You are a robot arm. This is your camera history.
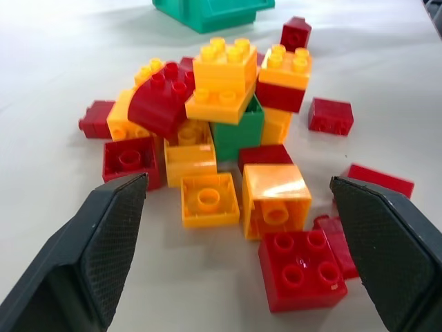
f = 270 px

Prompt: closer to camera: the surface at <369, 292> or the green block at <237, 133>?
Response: The surface at <369, 292>.

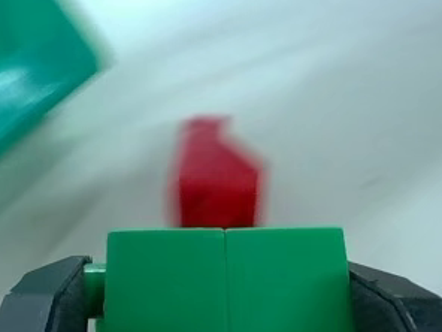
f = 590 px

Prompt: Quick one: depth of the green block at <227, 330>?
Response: Around 0.088 m.

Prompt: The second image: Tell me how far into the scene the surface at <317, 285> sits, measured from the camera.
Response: Around 0.092 m.

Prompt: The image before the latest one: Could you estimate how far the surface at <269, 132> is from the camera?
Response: Around 0.181 m.

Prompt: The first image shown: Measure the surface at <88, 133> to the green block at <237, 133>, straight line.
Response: Around 0.114 m.

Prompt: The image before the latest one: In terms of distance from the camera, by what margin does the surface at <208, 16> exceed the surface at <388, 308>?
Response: Around 0.260 m.

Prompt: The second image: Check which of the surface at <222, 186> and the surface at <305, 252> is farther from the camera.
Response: The surface at <222, 186>.

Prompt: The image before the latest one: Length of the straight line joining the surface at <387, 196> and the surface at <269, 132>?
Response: Around 0.112 m.

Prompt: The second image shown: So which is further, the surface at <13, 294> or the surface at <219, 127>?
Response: The surface at <219, 127>.

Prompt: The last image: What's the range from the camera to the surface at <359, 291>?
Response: Around 0.088 m.

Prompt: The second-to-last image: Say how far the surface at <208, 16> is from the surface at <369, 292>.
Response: Around 0.339 m.

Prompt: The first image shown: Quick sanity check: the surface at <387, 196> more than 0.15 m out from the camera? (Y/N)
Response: N.

